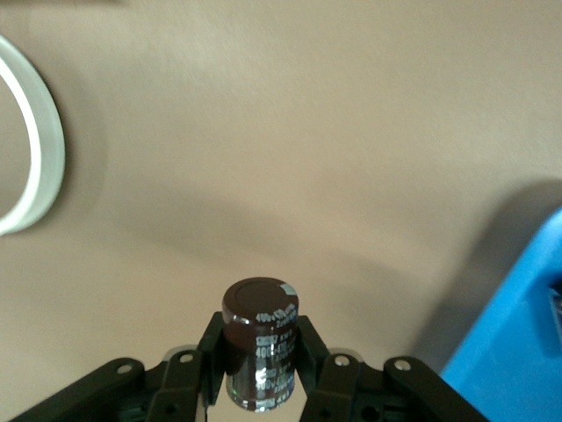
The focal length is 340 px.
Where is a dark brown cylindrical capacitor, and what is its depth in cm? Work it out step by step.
Position in the image: (260, 305)
Edge pixels: (226, 345), (295, 345)
Size in the image = 295 − 226 = 69 px
True size ≈ 2.6 cm
Distance from the camera = focal length × true size / size in the image = 340 × 2.6 / 69 = 12.8 cm
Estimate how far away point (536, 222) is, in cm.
22.2
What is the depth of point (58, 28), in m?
0.240
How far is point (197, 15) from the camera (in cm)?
22.3
